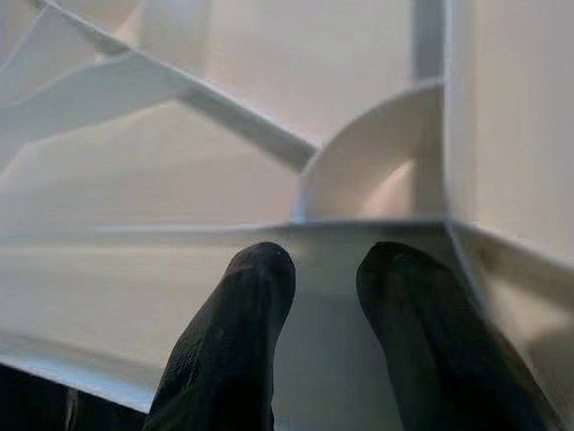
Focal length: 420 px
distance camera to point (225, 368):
0.062 m.
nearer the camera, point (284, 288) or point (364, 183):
Point (284, 288).
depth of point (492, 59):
0.099 m.
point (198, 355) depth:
0.062 m.
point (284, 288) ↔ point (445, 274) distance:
0.032 m.
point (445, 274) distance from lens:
0.073 m.
